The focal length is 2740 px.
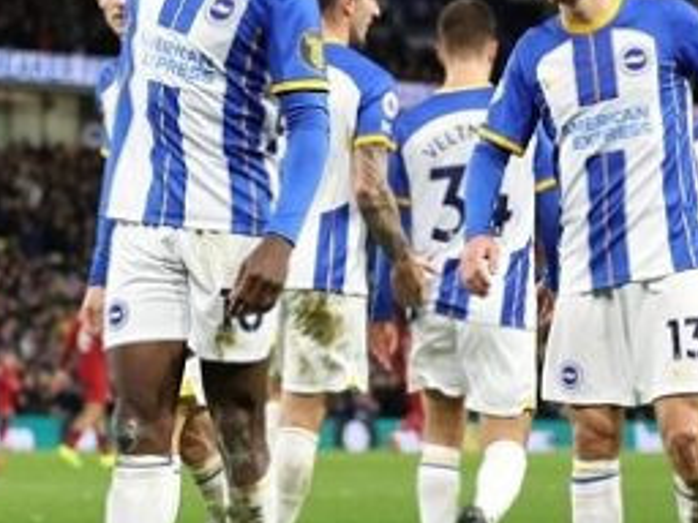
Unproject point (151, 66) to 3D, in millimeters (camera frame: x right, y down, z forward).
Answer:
(-578, -570, 8017)

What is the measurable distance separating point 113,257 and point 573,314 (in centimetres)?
210

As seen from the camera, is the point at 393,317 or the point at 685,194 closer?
the point at 685,194

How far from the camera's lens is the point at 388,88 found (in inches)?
445

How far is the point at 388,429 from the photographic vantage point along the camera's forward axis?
4450 cm

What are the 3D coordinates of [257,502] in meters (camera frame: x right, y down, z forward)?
(-0.27, 0.72, 8.18)

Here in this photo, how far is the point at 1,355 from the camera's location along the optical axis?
39298mm

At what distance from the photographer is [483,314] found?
1265cm

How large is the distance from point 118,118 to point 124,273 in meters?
0.50

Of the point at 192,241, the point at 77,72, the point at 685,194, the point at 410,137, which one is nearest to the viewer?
the point at 192,241

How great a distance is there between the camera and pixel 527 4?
6192 cm

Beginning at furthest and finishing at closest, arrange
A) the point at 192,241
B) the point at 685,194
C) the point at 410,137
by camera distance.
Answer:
1. the point at 410,137
2. the point at 685,194
3. the point at 192,241

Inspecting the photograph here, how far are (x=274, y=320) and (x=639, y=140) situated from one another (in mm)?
1967

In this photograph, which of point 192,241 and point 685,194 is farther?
point 685,194

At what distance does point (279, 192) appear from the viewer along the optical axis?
784 cm

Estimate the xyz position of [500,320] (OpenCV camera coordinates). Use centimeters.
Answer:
(70, 27, 1261)

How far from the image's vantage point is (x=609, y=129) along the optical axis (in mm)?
9458

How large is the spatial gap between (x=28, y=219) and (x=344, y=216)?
127 ft

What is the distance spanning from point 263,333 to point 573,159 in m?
1.98

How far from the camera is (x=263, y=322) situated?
7.95 metres

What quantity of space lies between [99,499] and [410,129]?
32.8 feet

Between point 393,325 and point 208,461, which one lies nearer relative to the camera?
point 208,461

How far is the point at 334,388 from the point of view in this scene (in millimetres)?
11462
